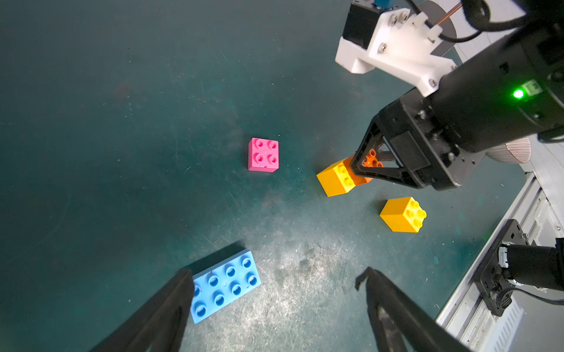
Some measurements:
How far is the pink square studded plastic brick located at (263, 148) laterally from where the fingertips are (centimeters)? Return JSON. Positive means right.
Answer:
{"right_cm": -1.8}
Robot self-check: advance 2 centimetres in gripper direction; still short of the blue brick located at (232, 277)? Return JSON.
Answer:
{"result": true}
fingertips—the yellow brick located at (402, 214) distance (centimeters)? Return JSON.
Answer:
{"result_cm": 22.1}
